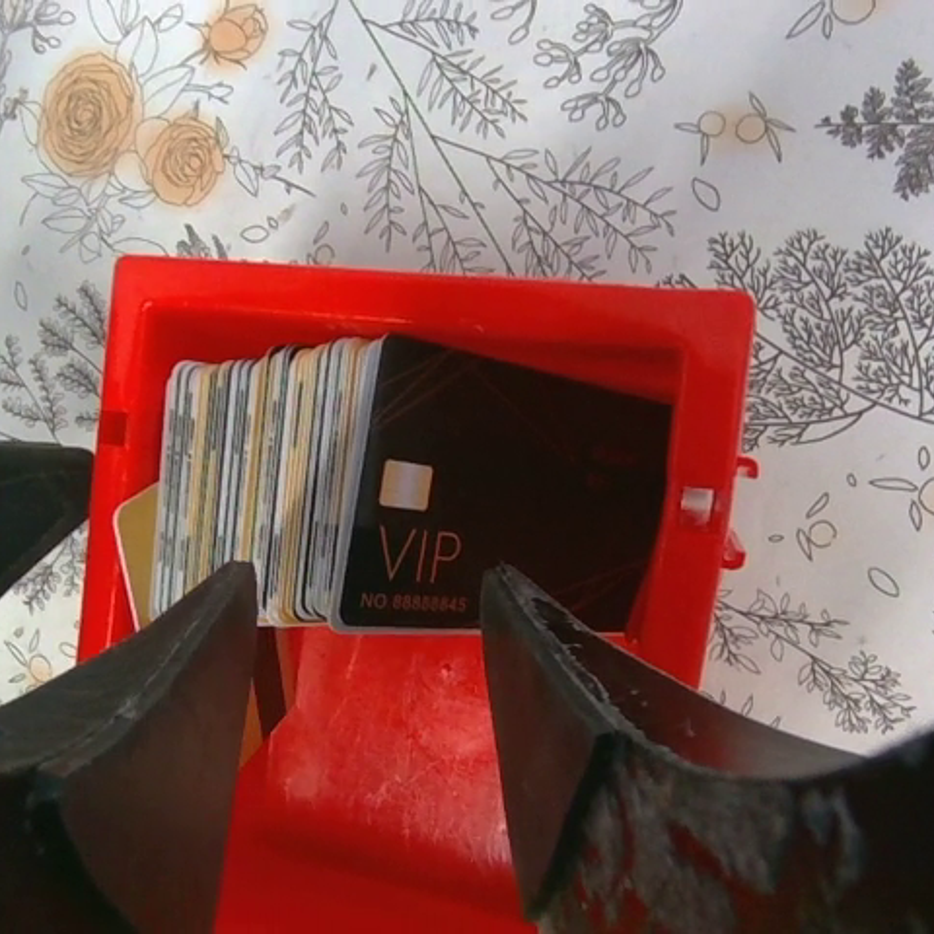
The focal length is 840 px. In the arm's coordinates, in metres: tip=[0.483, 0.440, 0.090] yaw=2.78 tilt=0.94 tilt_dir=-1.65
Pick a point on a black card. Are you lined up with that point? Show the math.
Black card: pixel (516, 456)
Where the gripper would land if lowered straight down: (381, 576)
Error right in the image ≈ 0.022 m
Error up in the image ≈ 0.022 m
Image right, in the arm's axes = (cos(yaw), sin(yaw)) = (cos(2.78), sin(2.78)) = (-0.935, 0.354)
Image up, in the arm's axes = (-sin(yaw), cos(yaw)) = (-0.354, -0.935)
Move = error right * image right + error up * image up = 0.022 * (-0.935, 0.354) + 0.022 * (-0.354, -0.935) = (-0.028, -0.013) m
Goal = tip + move = (0.483, 0.440) + (-0.028, -0.013) = (0.455, 0.427) m
Distance to move = sqrt((-0.028)^2 + (-0.013)^2) = 0.031 m
Lined up (within 0.02 m)? 0.031 >= 0.02, so no
